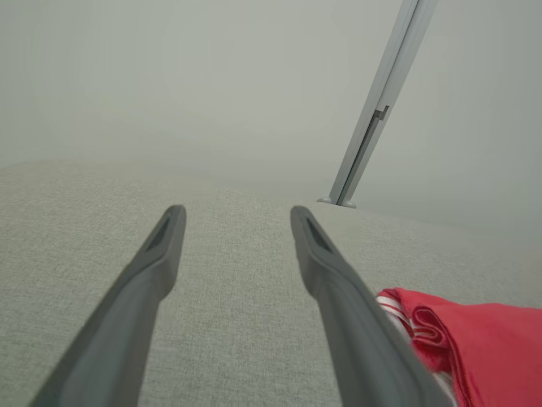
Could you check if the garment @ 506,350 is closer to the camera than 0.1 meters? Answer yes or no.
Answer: no
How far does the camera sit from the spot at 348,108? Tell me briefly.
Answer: It's roughly 0.674 meters from the lens.
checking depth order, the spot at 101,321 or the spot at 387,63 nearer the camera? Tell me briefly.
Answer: Should be the spot at 101,321.
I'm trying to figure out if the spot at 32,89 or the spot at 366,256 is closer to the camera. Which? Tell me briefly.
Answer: The spot at 366,256.
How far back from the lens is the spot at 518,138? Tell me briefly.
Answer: Its depth is about 0.707 meters.
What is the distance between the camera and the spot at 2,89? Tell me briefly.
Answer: About 0.637 meters from the camera.
